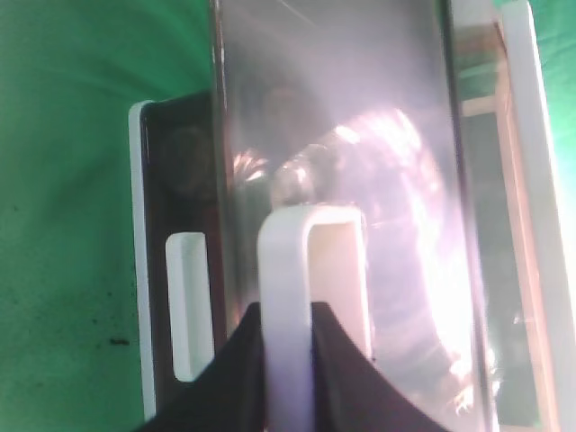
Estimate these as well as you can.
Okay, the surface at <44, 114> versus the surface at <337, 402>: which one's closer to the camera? the surface at <337, 402>
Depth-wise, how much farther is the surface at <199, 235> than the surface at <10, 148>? 2.3 inches
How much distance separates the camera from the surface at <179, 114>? 14.4 inches
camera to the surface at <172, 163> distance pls 14.2 inches
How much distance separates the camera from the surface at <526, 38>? 10.0 inches
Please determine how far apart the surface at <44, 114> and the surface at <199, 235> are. 5.2 inches
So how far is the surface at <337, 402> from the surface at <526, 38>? 10.0 inches
